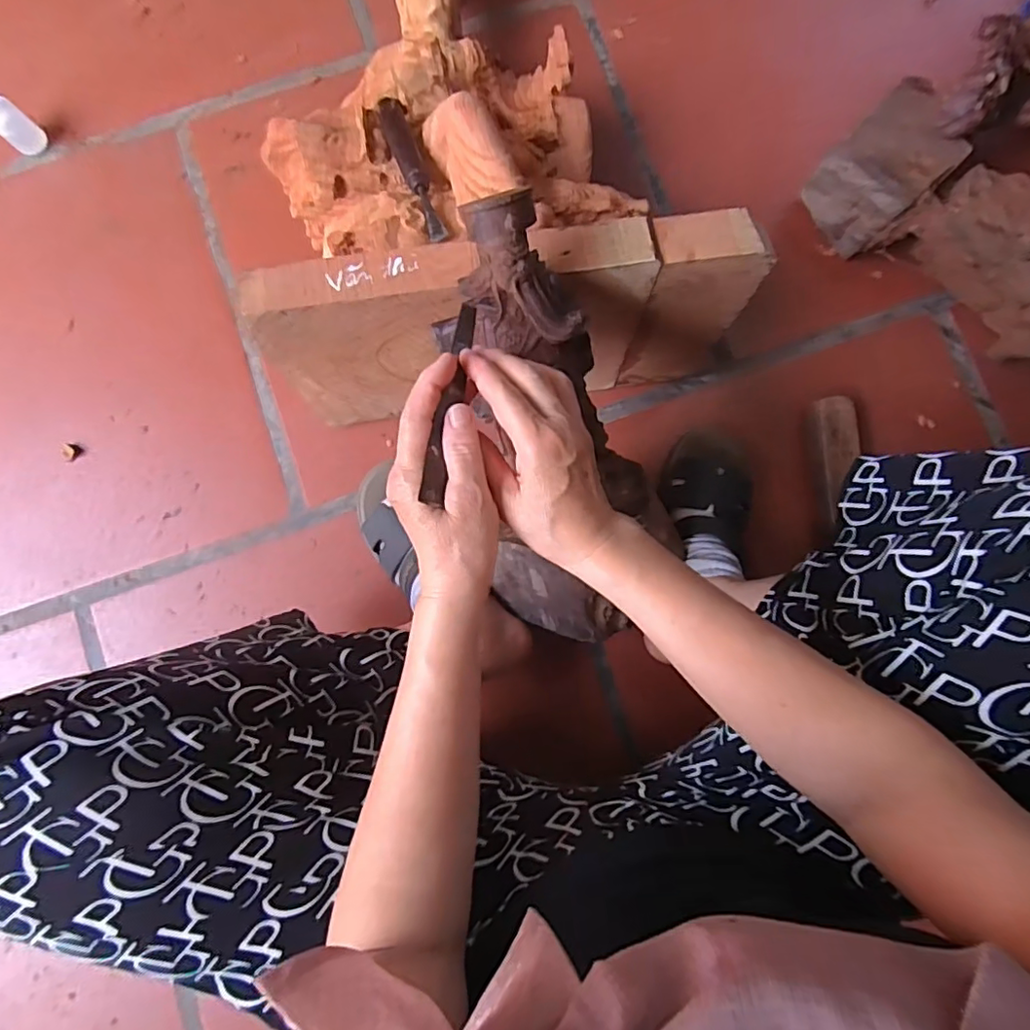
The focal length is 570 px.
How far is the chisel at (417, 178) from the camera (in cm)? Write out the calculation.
Edges: (383, 98), (441, 242)
Actual size ~ 13.8 cm
Size in the image = sqrt((441 - 383)**2 + (242 - 98)**2) = 155 px
Distance = focal length * actual size / size in the image = 570 * 13.8 / 155 = 50.7 cm
